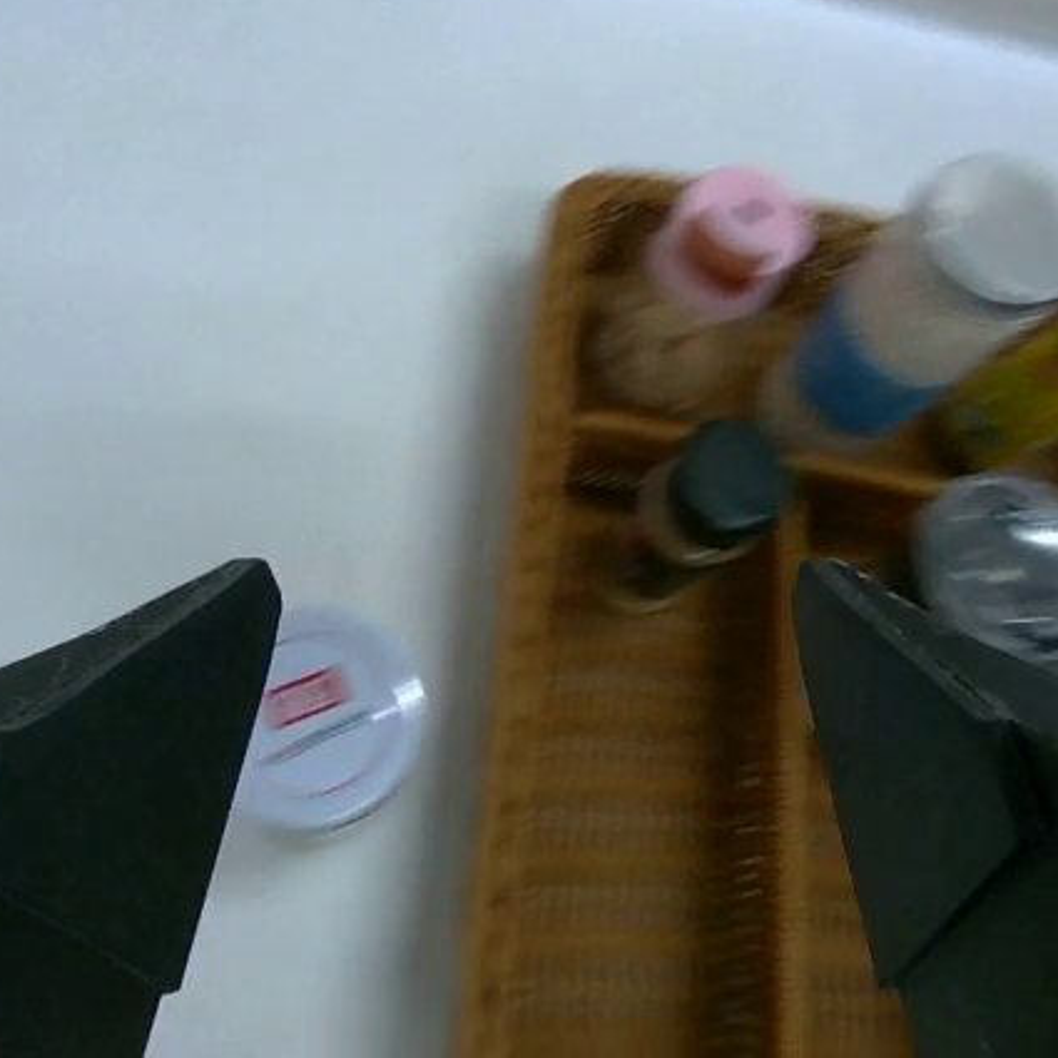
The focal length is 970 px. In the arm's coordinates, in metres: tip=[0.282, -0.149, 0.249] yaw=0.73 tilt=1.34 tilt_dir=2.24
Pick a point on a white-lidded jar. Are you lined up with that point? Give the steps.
White-lidded jar: pixel (982, 255)
Spot straight below the gripper: (419, 750)
Offset right in the picture ≈ 0.159 m
Offset up in the picture ≈ 0.146 m
Picture right, in the arm's axes = (cos(yaw), sin(yaw)) = (cos(0.73), sin(0.73)) = (0.745, 0.667)
Picture up, in the arm's axes = (-sin(yaw), cos(yaw)) = (-0.667, 0.745)
Move = offset right × picture right + offset up × picture up = 0.159 × (0.745, 0.667) + 0.146 × (-0.667, 0.745) = (0.021, 0.215) m
Goal = tip + move = (0.282, -0.149) + (0.021, 0.215) = (0.303, 0.066) m
Length of the move = √(0.021² + 0.215²) = 0.216 m
Lined up (within 0.02 m)? 0.216 ≥ 0.02, so no
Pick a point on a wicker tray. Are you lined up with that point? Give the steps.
Wicker tray: pixel (665, 902)
Spot straight below the gripper: (419, 750)
Offset right in the picture ≈ 0.102 m
Offset up in the picture ≈ -0.036 m
Picture right, in the arm's axes = (cos(yaw), sin(yaw)) = (cos(0.73), sin(0.73)) = (0.745, 0.667)
Picture up, in the arm's axes = (-sin(yaw), cos(yaw)) = (-0.667, 0.745)
Move = offset right × picture right + offset up × picture up = 0.102 × (0.745, 0.667) + (-0.036) × (-0.667, 0.745) = (0.100, 0.041) m
Goal = tip + move = (0.282, -0.149) + (0.100, 0.041) = (0.382, -0.108) m
Length of the move = √(0.100² + 0.041²) = 0.108 m
Lined up (within 0.02 m)? 0.108 ≥ 0.02, so no
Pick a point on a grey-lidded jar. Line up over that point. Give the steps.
Grey-lidded jar: pixel (705, 509)
Spot straight below the gripper: (419, 750)
Offset right in the picture ≈ 0.080 m
Offset up in the picture ≈ 0.072 m
Picture right, in the arm's axes = (cos(yaw), sin(yaw)) = (cos(0.73), sin(0.73)) = (0.745, 0.667)
Picture up, in the arm's axes = (-sin(yaw), cos(yaw)) = (-0.667, 0.745)
Move = offset right × picture right + offset up × picture up = 0.080 × (0.745, 0.667) + 0.072 × (-0.667, 0.745) = (0.012, 0.107) m
Goal = tip + move = (0.282, -0.149) + (0.012, 0.107) = (0.294, -0.042) m
Length of the move = √(0.012² + 0.107²) = 0.108 m
Lined up before the move (within 0.02 m)? 0.108 ≥ 0.02, so no
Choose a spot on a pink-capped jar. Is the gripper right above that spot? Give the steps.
Pink-capped jar: pixel (733, 237)
Spot straight below the gripper: (419, 750)
Offset right in the picture ≈ 0.094 m
Offset up in the picture ≈ 0.174 m
Picture right, in the arm's axes = (cos(yaw), sin(yaw)) = (cos(0.73), sin(0.73)) = (0.745, 0.667)
Picture up, in the arm's axes = (-sin(yaw), cos(yaw)) = (-0.667, 0.745)
Move = offset right × picture right + offset up × picture up = 0.094 × (0.745, 0.667) + 0.174 × (-0.667, 0.745) = (-0.046, 0.192) m
Goal = tip + move = (0.282, -0.149) + (-0.046, 0.192) = (0.236, 0.043) m
Length of the move = √((-0.046)² + 0.192²) = 0.197 m
Lined up (within 0.02 m)? 0.197 ≥ 0.02, so no
